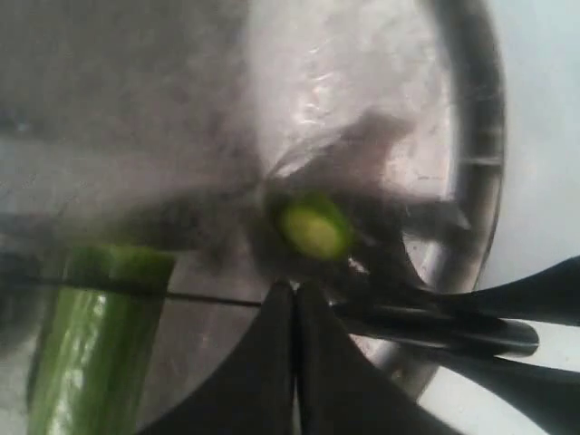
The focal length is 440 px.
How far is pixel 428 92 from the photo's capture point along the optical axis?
7.48 inches

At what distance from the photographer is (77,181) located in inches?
5.49

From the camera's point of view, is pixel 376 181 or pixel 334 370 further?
pixel 376 181

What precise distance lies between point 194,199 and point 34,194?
0.155ft

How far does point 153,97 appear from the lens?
14.8 centimetres

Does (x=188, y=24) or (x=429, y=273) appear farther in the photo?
(x=429, y=273)

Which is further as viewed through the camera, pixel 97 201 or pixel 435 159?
pixel 435 159

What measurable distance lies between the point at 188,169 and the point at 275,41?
0.06m

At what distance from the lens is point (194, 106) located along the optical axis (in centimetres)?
15.3

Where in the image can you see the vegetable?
(101, 336)

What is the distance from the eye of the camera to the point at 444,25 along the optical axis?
19.4 cm

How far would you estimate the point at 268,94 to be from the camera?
16.3 cm

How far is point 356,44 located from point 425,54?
0.109ft

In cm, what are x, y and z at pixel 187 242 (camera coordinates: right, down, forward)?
(-3.5, 1.5, 15.2)

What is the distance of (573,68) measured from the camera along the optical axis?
222 millimetres

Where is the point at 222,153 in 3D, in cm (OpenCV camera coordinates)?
(-2.3, -1.5, 15.7)

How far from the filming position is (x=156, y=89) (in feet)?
0.49

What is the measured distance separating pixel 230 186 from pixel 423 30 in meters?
0.11
